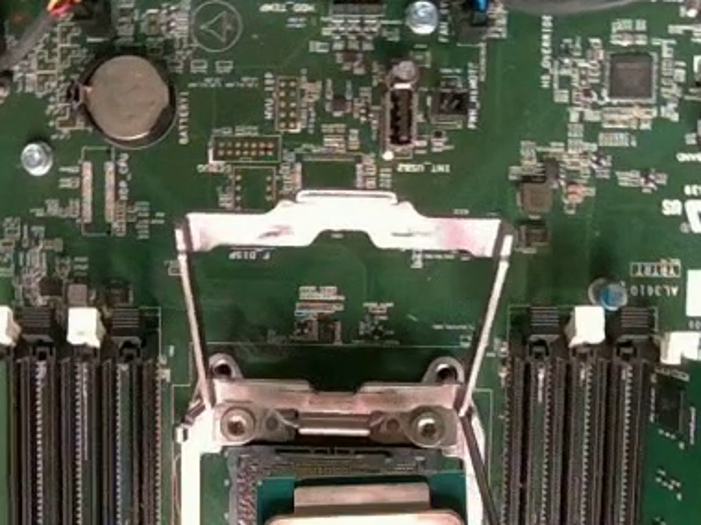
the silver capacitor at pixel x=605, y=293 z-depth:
0.174 m
